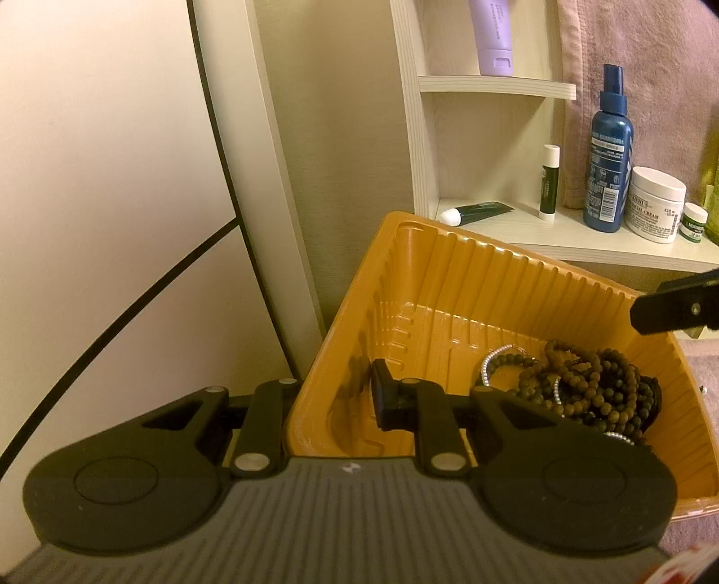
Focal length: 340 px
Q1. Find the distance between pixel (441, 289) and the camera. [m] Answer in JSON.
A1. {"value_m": 0.261}

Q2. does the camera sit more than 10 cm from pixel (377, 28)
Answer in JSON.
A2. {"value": true}

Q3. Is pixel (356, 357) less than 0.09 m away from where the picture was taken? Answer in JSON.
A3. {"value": false}

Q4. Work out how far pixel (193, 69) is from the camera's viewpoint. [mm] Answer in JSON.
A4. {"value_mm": 265}

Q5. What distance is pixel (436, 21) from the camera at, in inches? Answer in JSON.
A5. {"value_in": 9.3}

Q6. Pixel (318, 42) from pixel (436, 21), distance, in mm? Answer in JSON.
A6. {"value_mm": 123}

